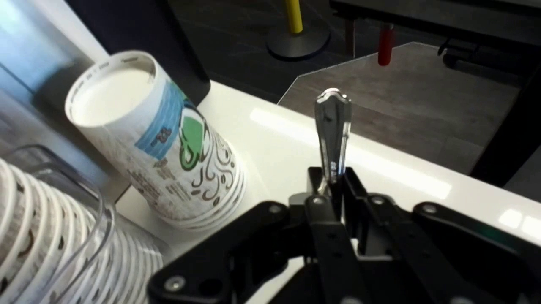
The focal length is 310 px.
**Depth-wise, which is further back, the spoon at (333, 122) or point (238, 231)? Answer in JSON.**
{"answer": "spoon at (333, 122)"}

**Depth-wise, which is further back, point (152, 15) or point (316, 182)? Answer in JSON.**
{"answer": "point (152, 15)"}

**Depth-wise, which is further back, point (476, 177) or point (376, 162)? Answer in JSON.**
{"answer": "point (476, 177)"}

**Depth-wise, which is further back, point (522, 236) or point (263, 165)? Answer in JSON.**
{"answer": "point (263, 165)"}

